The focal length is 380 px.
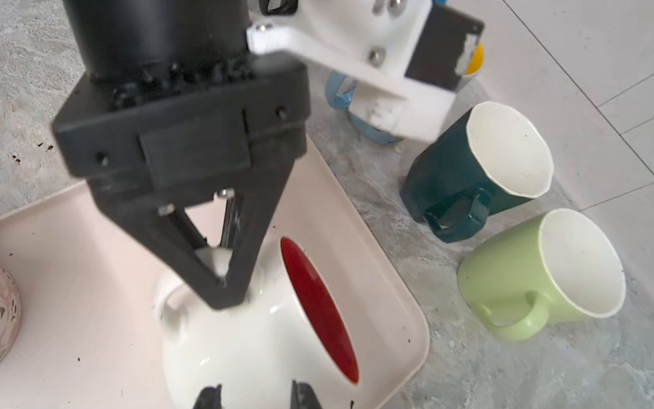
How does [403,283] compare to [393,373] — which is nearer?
[393,373]

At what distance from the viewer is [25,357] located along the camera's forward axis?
0.235m

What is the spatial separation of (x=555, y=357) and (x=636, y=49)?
1.023ft

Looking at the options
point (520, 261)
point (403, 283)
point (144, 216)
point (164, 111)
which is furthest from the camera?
point (403, 283)

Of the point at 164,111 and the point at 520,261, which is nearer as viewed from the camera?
the point at 164,111

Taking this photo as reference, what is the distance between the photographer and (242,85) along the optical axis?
9.3 cm

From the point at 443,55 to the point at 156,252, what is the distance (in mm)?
122

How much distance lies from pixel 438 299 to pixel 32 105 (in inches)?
16.45

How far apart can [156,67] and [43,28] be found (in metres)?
0.338

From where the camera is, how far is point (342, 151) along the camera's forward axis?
0.420 m

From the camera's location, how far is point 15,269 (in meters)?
0.248

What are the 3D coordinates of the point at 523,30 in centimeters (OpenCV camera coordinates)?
(23.5, -20.3, 52.1)

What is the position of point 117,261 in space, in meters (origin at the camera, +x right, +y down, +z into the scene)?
(-0.168, 0.043, 0.282)

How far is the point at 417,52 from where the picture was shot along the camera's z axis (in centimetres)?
13.8

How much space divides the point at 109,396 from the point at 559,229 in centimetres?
38.5

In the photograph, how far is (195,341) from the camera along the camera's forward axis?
176 mm

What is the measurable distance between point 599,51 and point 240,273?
0.502 meters

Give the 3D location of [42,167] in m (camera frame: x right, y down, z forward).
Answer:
(-0.238, -0.029, 0.280)

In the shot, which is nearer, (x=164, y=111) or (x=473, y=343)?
(x=164, y=111)

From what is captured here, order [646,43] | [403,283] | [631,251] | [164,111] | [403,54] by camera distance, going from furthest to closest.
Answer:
[631,251]
[646,43]
[403,283]
[403,54]
[164,111]

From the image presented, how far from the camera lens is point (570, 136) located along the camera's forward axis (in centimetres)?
54.2

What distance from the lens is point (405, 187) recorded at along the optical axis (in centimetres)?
41.8

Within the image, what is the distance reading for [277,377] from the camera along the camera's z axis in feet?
0.570
